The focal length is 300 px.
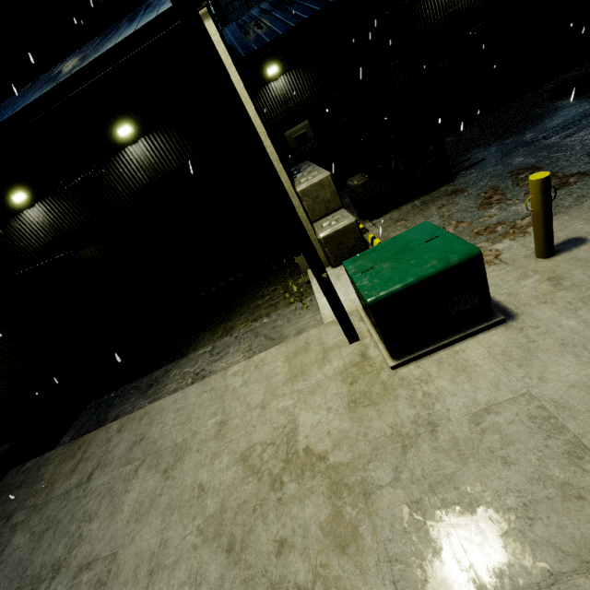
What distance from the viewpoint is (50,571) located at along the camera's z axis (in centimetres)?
382

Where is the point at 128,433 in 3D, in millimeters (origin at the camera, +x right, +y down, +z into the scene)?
(-3058, 2550, 5422)

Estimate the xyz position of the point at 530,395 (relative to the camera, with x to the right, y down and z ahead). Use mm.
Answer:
(2289, 972, 2867)

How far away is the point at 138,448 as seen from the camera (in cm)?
495

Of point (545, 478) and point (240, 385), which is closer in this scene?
point (545, 478)

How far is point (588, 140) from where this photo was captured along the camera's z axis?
6449mm

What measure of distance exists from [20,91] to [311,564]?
1401cm

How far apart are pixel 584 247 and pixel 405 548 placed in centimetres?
436

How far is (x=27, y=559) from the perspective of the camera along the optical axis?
4.16 meters

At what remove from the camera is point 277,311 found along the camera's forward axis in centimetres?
789

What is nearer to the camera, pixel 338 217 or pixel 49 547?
pixel 49 547

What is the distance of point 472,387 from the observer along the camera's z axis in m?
3.18

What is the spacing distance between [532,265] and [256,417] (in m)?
4.49

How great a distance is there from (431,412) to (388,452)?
63 centimetres

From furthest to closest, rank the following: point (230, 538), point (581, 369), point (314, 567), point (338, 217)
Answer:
point (338, 217), point (230, 538), point (581, 369), point (314, 567)

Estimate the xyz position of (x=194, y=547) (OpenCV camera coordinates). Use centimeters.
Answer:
(-110, 274, 320)

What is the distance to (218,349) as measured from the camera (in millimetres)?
7625

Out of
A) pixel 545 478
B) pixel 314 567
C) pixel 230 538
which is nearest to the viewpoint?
pixel 545 478

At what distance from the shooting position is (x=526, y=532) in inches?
85.0

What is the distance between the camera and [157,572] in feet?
10.4

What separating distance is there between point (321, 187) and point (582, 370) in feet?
19.8

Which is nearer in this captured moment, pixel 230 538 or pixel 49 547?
pixel 230 538

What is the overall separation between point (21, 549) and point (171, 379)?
3.65 meters
